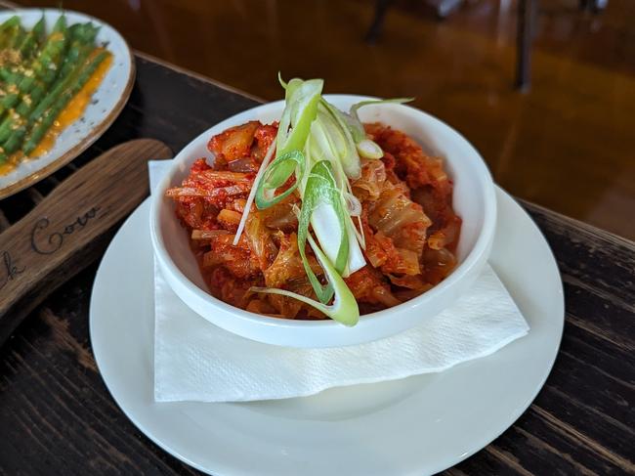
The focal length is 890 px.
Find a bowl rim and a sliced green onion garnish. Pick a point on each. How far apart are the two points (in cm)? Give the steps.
Bowl rim: pixel (328, 323), depth ≈ 28.9 cm
Sliced green onion garnish: pixel (318, 189), depth ≈ 30.1 cm
Gap in the image plane ≈ 4.4 cm
Depth gap = 30.1 − 28.9 = 1.2 cm
Total distance = √(gap in the image plane² + depth gap²) = √(4.4² + 1.2²) = 4.6 cm
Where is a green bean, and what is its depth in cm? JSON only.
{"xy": [62, 104], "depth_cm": 47.4}
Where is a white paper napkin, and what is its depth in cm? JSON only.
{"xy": [317, 369], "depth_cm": 30.6}
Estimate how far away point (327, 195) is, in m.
0.300
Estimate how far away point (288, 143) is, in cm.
30.7
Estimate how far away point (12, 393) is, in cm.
32.6
